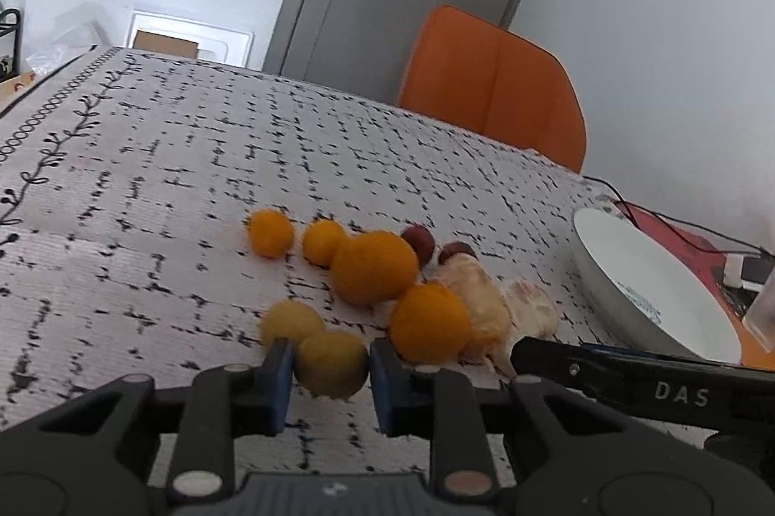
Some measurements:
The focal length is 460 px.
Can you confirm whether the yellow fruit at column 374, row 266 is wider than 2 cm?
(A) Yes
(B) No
A
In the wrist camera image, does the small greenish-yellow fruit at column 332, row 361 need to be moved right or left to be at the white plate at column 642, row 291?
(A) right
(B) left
A
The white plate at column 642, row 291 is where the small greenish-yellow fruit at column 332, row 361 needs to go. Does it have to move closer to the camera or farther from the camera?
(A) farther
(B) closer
A
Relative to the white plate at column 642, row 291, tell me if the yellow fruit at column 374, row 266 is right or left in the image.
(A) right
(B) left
B
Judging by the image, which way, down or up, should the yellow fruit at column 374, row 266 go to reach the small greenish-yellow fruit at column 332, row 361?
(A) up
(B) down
B
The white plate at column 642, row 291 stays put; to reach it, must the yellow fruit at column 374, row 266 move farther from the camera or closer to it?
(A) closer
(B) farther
B
